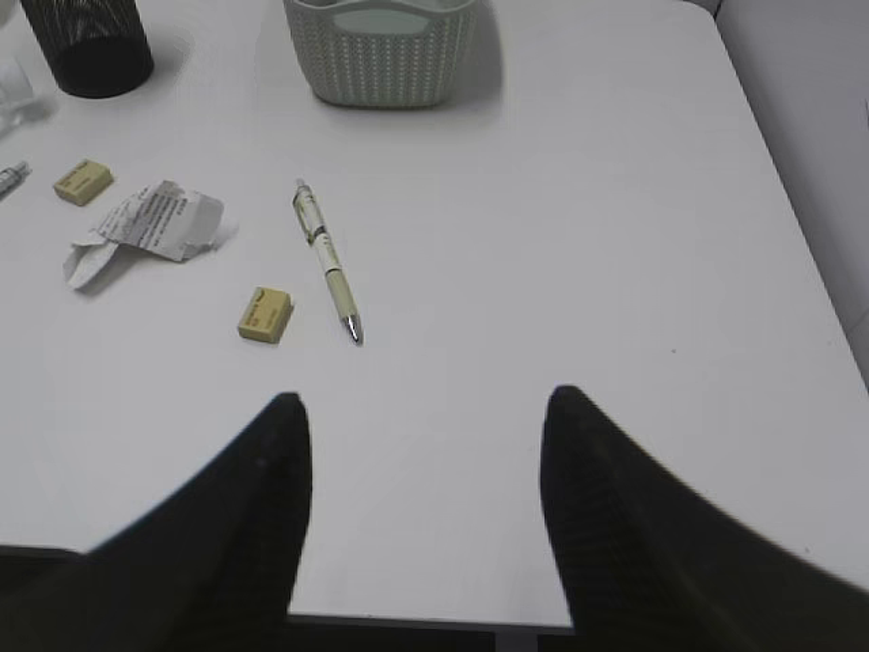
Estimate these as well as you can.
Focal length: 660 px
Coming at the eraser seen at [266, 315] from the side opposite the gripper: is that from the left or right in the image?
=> Left
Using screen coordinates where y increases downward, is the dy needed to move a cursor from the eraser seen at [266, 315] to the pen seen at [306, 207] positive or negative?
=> Negative
